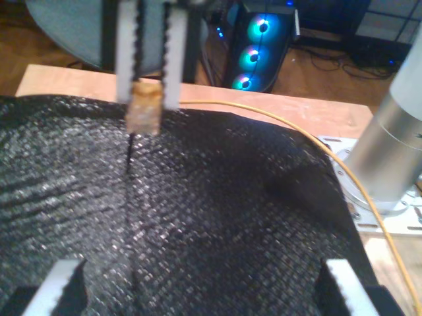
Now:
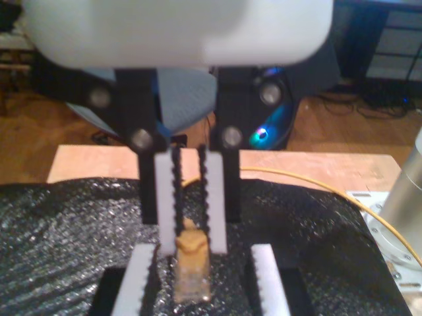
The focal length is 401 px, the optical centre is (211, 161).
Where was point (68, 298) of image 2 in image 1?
[26, 208]
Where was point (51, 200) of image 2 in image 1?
[15, 113]
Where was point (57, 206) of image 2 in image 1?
[20, 119]
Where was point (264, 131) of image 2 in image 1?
[248, 80]
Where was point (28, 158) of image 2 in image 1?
[1, 86]
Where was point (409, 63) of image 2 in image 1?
[400, 24]
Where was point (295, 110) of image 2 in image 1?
[281, 61]
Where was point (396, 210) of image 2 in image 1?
[363, 155]
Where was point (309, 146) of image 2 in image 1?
hidden
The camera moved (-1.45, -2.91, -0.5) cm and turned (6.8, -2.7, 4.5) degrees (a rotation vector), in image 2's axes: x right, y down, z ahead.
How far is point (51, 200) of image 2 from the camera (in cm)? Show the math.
Match in image 1: (15, 113)
Lens distortion: small
Corrected for the turn = (15, 113) rotated by (-6.8, 2.7, -4.5) degrees = (38, 176)
Disparity in y = 176 - 200 = -24 px
Pixels from centre = 176 - 161 = 15 px
Depth = (focal length * move down - pixels from centre * move ahead) / disparity = (401 * (-2.91) - 15 * (-0.5)) / (-24) = (-1166.91 - (-7.5)) / (-24) = -1159.41 / (-24) = 48.3 cm
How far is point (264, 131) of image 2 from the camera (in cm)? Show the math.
Match in image 1: (248, 80)
Lens distortion: small
Corrected for the turn = (248, 80) rotated by (-6.8, 2.7, -4.5) degrees = (262, 125)
Disparity in y = 125 - 131 = -6 px, too small to triangulate
Depth by eye ~ 192.8 cm
